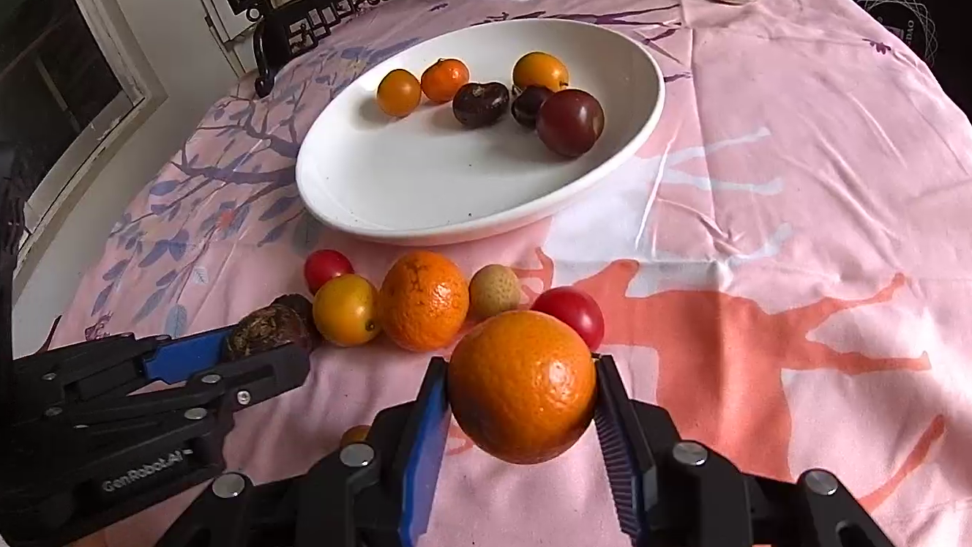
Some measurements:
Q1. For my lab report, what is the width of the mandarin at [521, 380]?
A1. about 37 mm

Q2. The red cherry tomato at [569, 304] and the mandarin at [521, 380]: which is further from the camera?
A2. the red cherry tomato

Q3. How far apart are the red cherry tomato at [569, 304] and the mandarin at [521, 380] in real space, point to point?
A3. about 82 mm

